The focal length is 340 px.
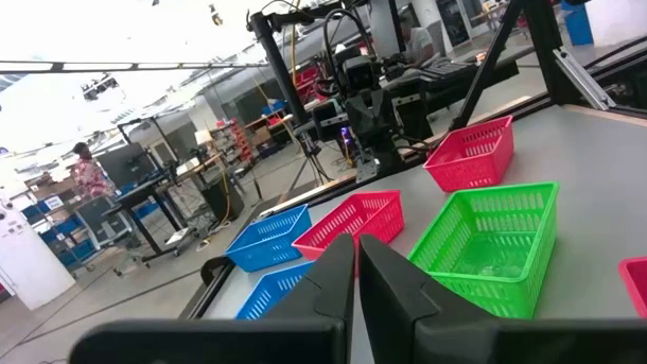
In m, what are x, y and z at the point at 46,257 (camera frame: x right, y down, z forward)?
(-3.465, 0.940, 4.231)

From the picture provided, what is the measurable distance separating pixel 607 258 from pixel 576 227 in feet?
0.20

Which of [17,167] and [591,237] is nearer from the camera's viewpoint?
[591,237]

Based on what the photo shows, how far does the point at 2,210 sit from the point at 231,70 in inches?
126.98

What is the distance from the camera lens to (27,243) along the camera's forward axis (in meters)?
4.13

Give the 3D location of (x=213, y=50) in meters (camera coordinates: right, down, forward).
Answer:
(-1.451, -1.737, 4.548)

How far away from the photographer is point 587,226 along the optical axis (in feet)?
1.31

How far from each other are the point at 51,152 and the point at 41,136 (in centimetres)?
21.4

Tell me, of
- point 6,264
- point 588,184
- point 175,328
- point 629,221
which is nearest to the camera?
point 175,328

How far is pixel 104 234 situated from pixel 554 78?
4943 millimetres

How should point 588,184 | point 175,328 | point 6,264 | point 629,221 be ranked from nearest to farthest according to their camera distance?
point 175,328, point 629,221, point 588,184, point 6,264

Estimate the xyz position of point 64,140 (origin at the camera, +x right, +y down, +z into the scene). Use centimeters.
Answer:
(-332.6, -53.0, 437.2)

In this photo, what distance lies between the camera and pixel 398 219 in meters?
0.59

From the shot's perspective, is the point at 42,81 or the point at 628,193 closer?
the point at 628,193

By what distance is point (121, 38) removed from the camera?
13.804 ft

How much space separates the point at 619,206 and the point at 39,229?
18.031 feet

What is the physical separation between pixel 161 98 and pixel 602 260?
517.8 cm

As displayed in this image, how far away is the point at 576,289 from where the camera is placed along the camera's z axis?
1.100 ft

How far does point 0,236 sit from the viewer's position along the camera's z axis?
3983mm

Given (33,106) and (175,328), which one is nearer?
(175,328)

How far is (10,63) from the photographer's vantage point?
3.60 metres

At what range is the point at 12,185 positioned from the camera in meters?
4.09

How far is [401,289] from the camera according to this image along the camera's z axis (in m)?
0.07
